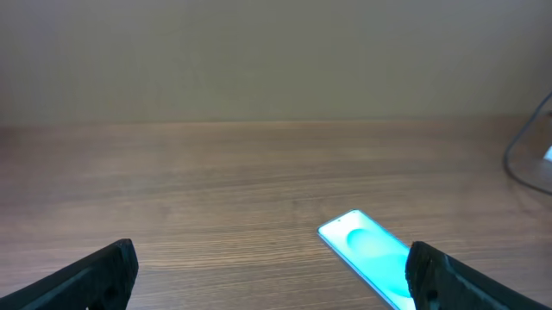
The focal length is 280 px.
How far is it, along the gripper's heading, from the fingertips to the phone?
A: 111mm
B: 54mm
C: 78mm
D: 159mm
D
Quick one: lateral offset from the jaws to the phone?
A: left: 101mm
B: right: 101mm
B
